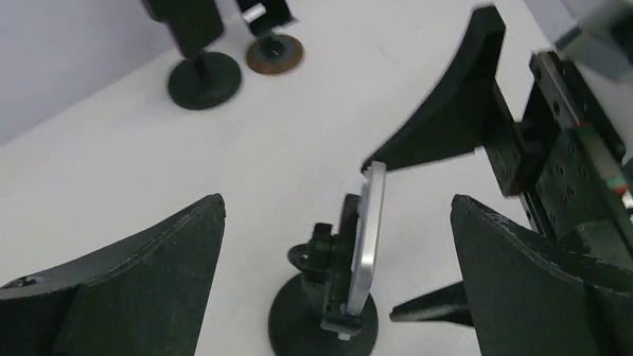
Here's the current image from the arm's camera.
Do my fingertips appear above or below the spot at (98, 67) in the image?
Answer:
Below.
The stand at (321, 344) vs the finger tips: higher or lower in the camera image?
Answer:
Lower.
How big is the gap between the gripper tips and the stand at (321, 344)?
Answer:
About 30.0 cm.
